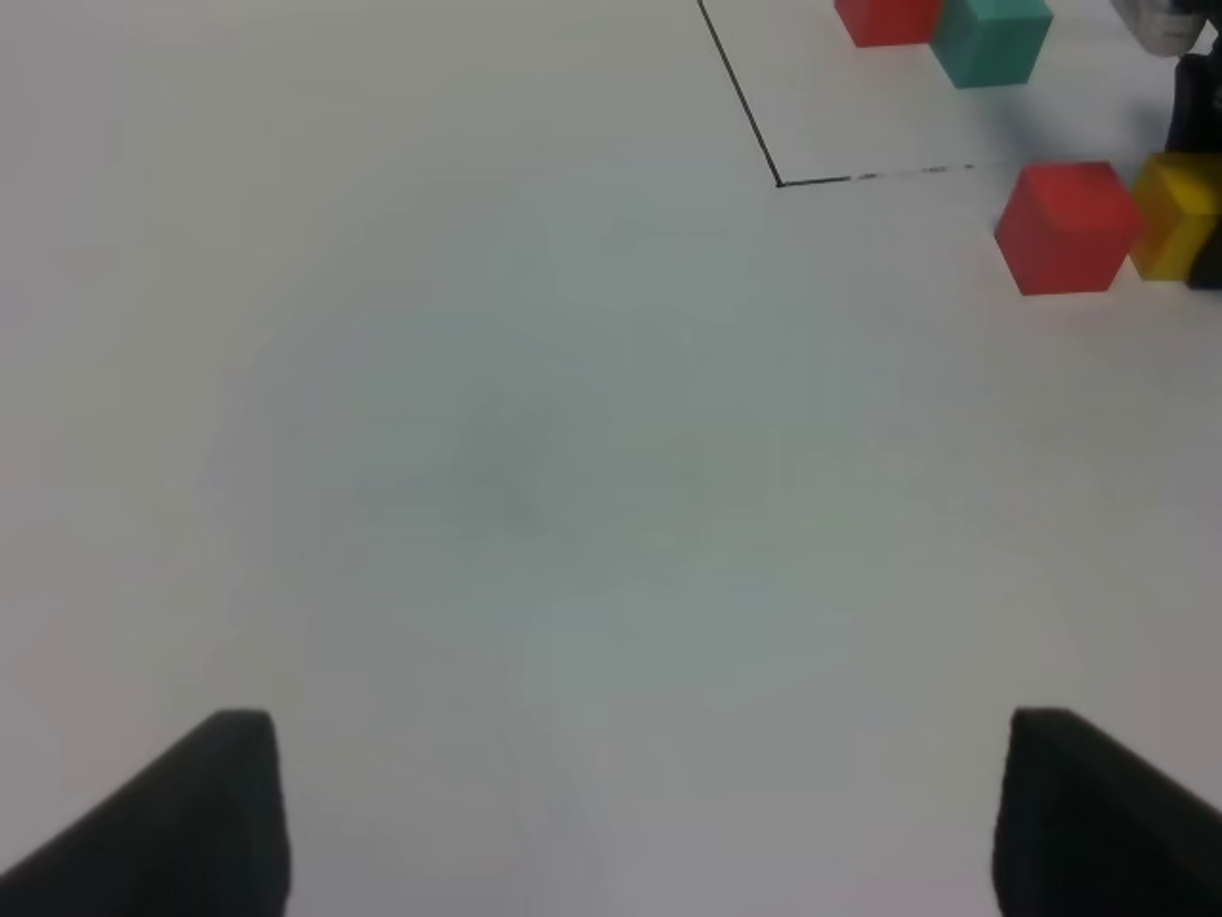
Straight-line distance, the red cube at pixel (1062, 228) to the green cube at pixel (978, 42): 14 centimeters.
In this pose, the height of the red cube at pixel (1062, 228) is 4 centimeters.
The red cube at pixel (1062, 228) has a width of 6 centimeters.
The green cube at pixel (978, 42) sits 57 centimeters from the camera.
